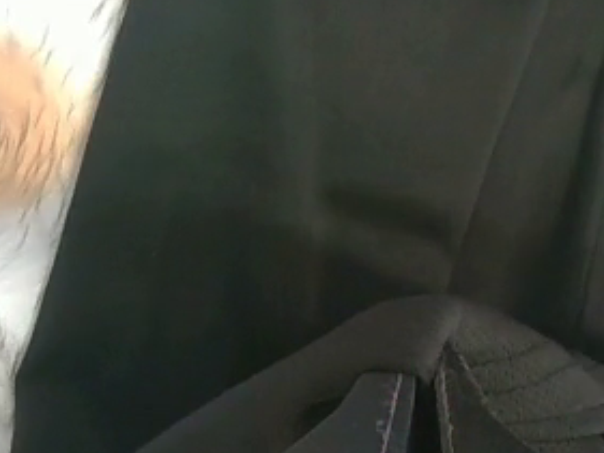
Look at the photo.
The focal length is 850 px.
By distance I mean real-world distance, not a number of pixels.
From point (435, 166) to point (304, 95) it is 4.4 cm.
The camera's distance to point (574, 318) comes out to 26.3 cm.
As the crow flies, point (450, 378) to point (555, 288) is 14.9 cm.
